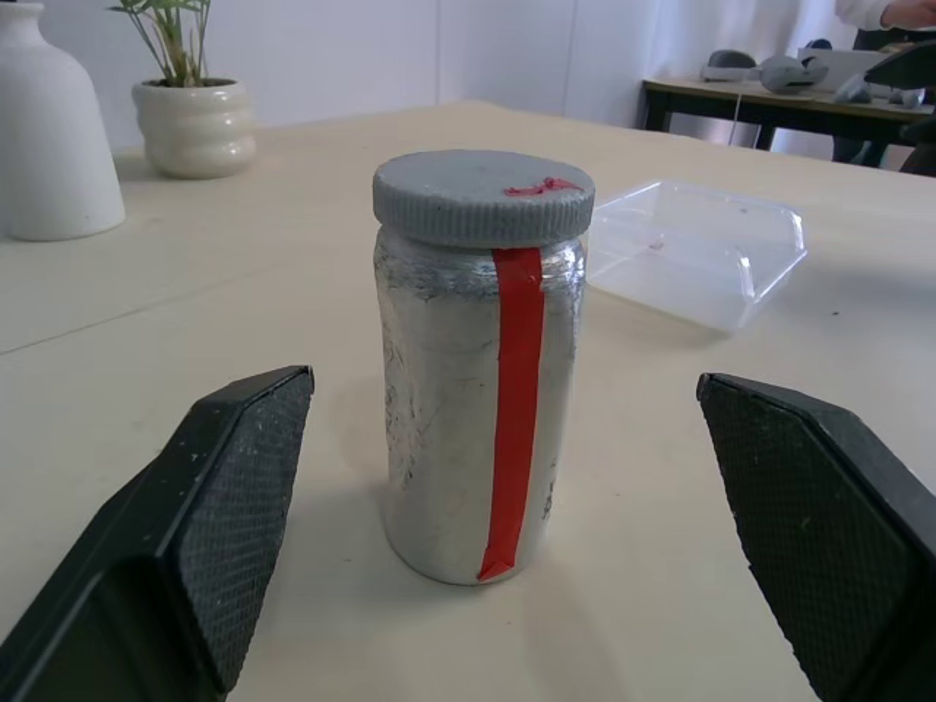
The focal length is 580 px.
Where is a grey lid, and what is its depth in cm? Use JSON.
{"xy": [449, 198], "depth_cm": 11.0}
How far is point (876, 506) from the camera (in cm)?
6.1
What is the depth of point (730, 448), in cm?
9.0
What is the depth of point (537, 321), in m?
0.121
